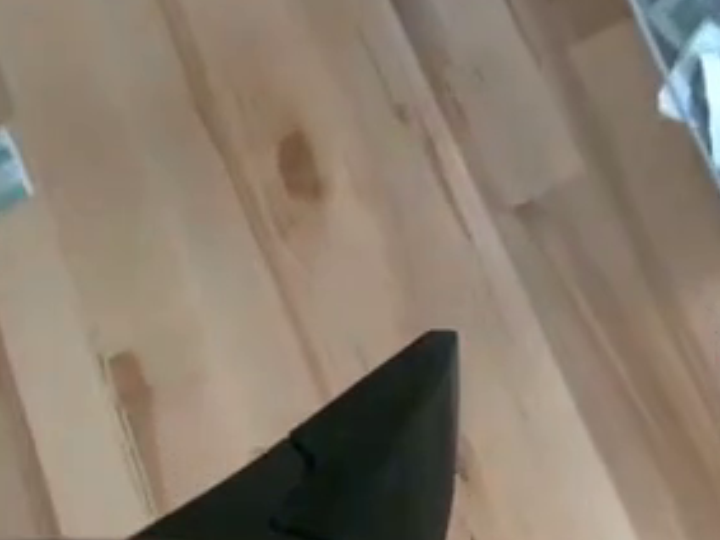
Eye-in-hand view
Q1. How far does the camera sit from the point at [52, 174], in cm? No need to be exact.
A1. about 40 cm

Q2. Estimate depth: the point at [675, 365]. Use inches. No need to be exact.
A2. about 12 in

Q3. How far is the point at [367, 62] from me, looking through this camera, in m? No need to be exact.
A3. about 0.36 m

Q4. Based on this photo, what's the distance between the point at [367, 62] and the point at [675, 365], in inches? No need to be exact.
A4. about 7 in

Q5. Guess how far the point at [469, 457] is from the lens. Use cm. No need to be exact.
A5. about 32 cm

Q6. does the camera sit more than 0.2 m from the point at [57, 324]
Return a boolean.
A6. true

